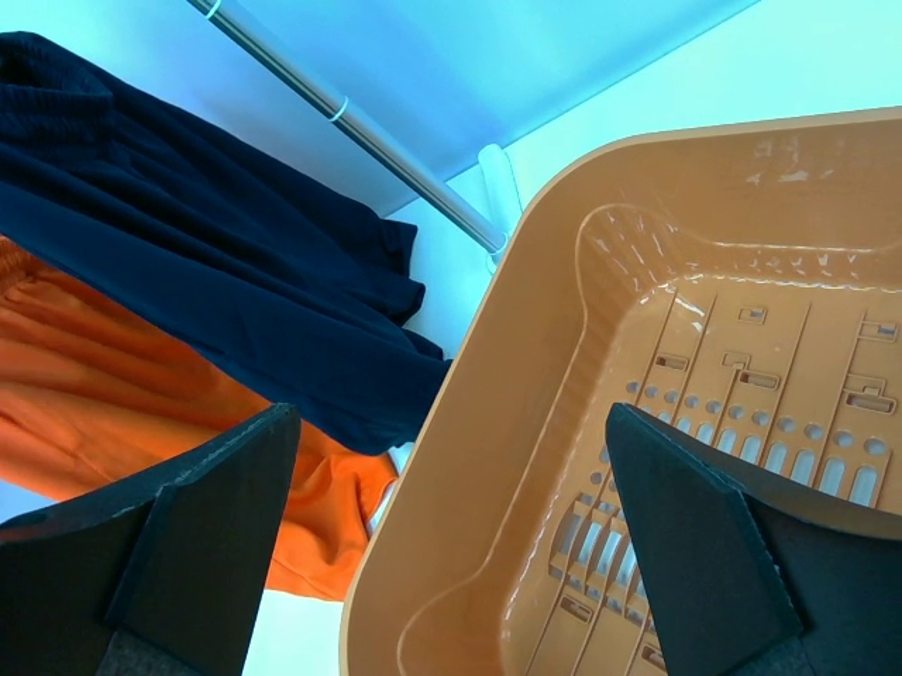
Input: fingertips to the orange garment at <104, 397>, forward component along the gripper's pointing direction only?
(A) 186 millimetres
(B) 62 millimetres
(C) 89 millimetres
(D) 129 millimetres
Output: (A) 186 millimetres
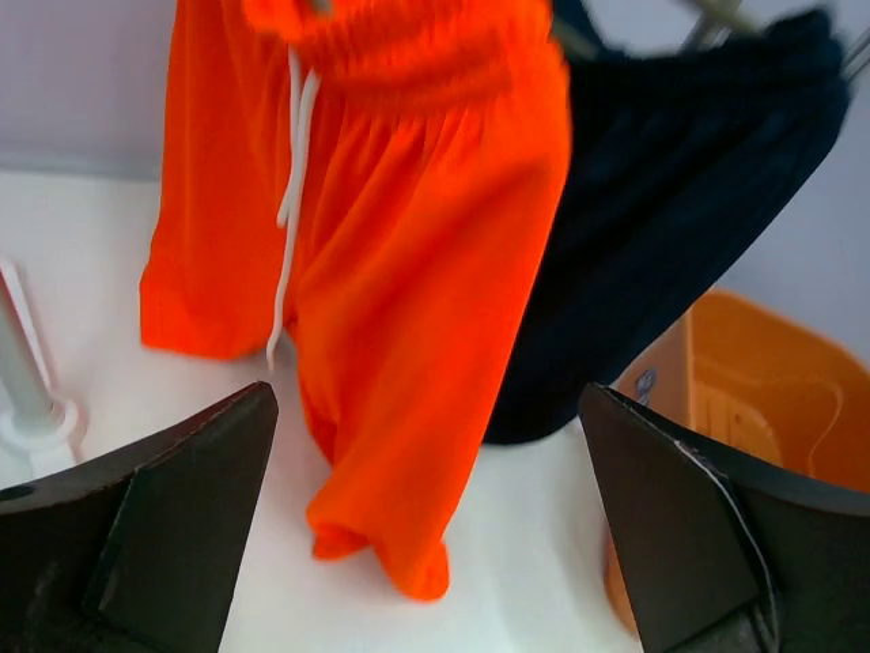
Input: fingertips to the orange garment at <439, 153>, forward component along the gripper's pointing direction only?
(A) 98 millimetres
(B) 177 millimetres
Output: (A) 98 millimetres
